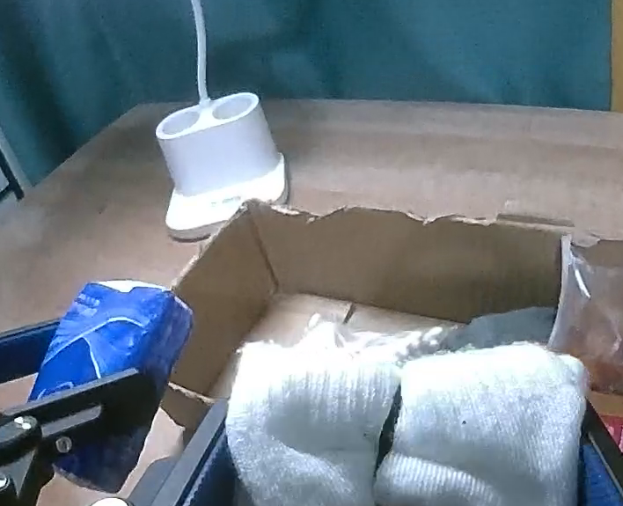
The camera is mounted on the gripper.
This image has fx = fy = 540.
From the lens, the point at <316, 400> is about 4.1 inches away.
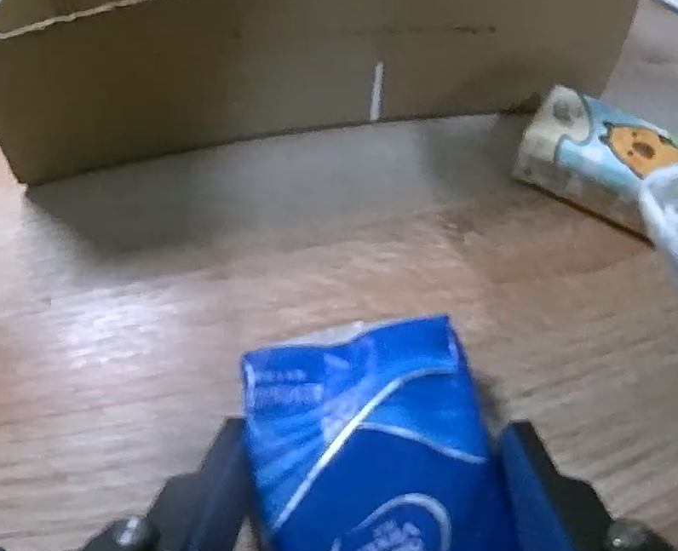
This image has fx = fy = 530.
From the lens, the point at <131, 154> is about 7.2 inches away.
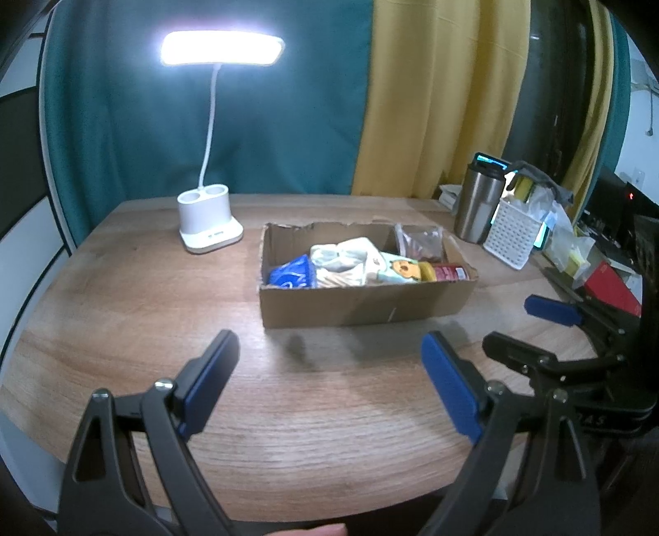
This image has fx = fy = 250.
From the lens, the point at <372, 457> is about 6.6 inches away.
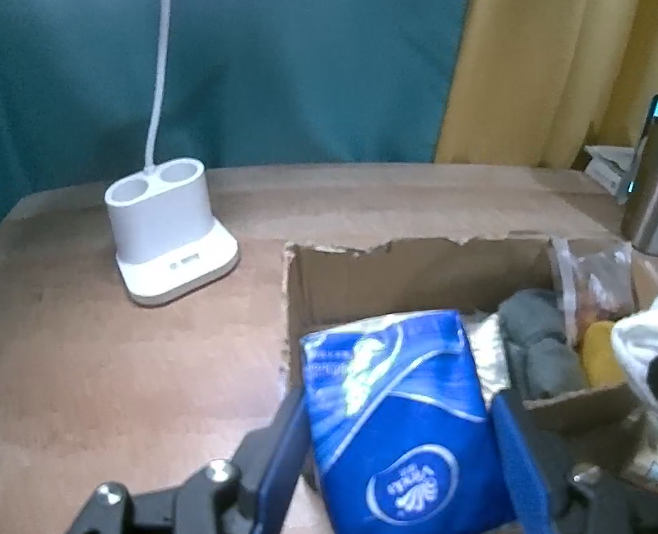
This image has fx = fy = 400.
From the lens, the point at <552, 491> is about 2.3 inches away.
